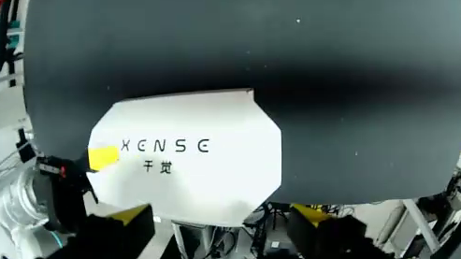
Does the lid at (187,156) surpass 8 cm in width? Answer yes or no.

yes

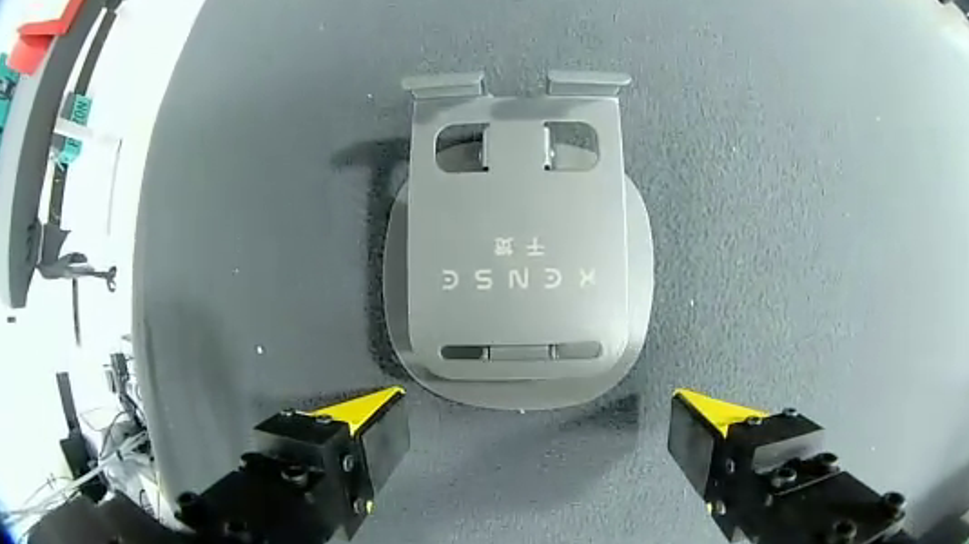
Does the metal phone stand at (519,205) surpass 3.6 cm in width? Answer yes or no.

yes

